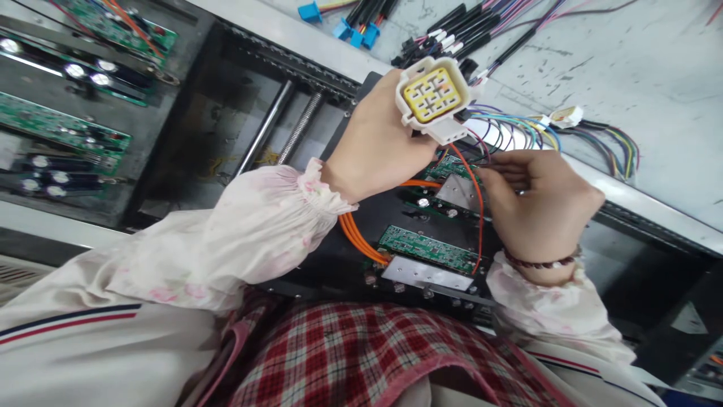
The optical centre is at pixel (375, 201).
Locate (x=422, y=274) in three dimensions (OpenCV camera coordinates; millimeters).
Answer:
(56, 115, 211)

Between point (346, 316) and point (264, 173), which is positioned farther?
point (346, 316)

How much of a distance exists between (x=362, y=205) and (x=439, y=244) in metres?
0.126

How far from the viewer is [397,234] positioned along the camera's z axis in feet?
0.757

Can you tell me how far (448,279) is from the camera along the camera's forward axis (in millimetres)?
216

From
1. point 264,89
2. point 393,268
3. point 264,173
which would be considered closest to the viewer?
point 264,173

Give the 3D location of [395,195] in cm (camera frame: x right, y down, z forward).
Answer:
(2.5, -1.1, 21.9)

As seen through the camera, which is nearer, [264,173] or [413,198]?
[264,173]

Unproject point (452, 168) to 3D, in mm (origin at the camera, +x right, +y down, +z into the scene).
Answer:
(96, -56, 221)

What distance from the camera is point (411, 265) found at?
208 mm

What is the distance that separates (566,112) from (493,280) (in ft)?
0.968

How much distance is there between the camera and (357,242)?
205 millimetres

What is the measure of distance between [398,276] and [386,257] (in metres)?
0.031

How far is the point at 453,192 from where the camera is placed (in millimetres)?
195

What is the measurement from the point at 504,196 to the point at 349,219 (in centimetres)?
15.6

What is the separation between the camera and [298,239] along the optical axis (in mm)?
110

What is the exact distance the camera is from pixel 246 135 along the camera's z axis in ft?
0.941

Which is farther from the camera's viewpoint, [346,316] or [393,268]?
[393,268]

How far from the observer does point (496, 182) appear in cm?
16.7

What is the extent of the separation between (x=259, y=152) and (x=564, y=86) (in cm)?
43.8

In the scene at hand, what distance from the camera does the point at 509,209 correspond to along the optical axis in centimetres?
15.3

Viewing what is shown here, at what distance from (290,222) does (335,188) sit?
3.8 cm

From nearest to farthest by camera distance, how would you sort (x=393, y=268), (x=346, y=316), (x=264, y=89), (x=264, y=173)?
1. (x=264, y=173)
2. (x=346, y=316)
3. (x=393, y=268)
4. (x=264, y=89)
